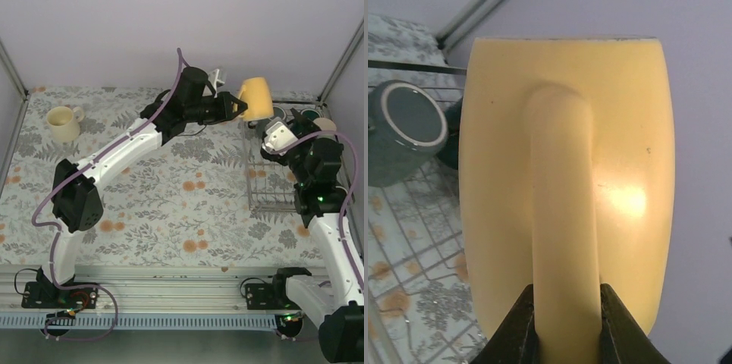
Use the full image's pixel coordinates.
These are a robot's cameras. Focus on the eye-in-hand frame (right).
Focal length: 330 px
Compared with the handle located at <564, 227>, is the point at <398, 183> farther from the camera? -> yes
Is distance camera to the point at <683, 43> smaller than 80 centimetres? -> yes
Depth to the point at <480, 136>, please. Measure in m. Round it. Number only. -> 0.09
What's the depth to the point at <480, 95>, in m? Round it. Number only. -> 0.09
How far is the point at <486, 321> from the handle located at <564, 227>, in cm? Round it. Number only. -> 7
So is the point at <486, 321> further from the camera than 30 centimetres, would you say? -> no
